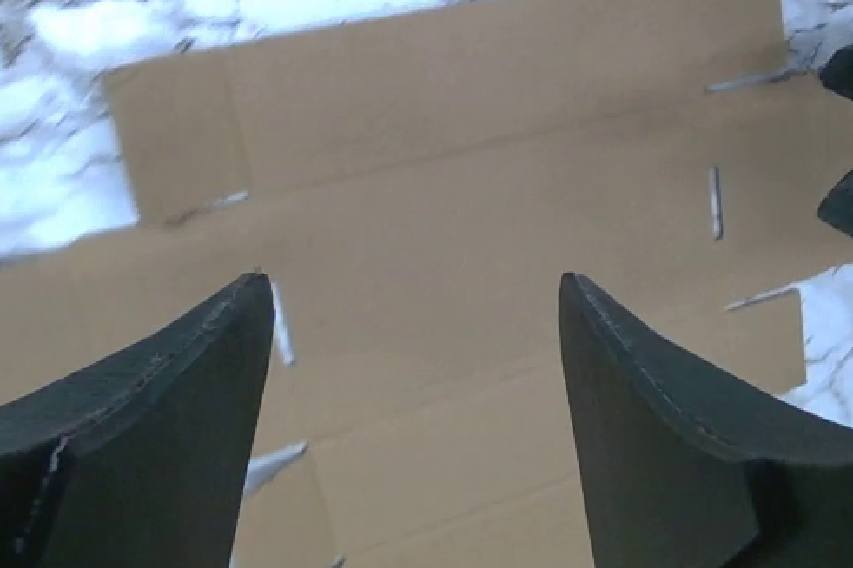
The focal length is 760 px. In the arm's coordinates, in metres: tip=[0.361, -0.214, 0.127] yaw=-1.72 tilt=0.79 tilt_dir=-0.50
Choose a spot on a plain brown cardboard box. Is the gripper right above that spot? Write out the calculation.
Plain brown cardboard box: pixel (471, 150)
Where the gripper would land: (319, 207)
Error right in the picture ~ 0.054 m
Error up in the picture ~ 0.017 m
Picture right, in the arm's axes = (cos(yaw), sin(yaw)) = (cos(-1.72), sin(-1.72)) = (-0.149, -0.989)
Picture up, in the arm's axes = (-sin(yaw), cos(yaw)) = (0.989, -0.149)
Move = error right * picture right + error up * picture up = 0.054 * (-0.149, -0.989) + 0.017 * (0.989, -0.149) = (0.009, -0.056) m
Goal = tip + move = (0.361, -0.214) + (0.009, -0.056) = (0.370, -0.270) m
Distance to move = sqrt(0.009**2 + (-0.056)**2) = 0.057 m
Lined up (within 0.02 m)? 0.057 >= 0.02, so no
